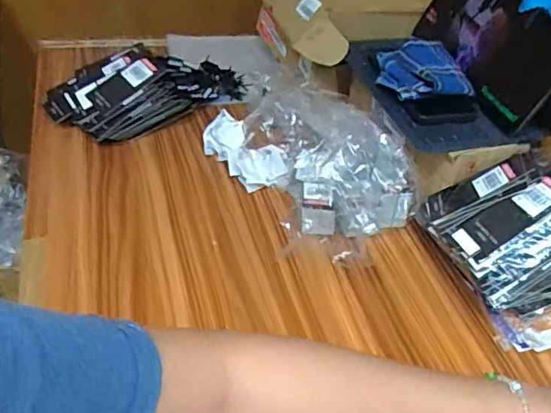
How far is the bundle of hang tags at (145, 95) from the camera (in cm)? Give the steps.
Endpoints: (54, 121), (216, 64)
Real size ≈ 25.1 cm
Apparent size = √((216 − 54)² + (121 − 64)²) = 172 px
Focal length ≈ 550 px
Depth = focal length × real size ÷ apparent size = 550 × 25.1 ÷ 172 = 80.3 cm
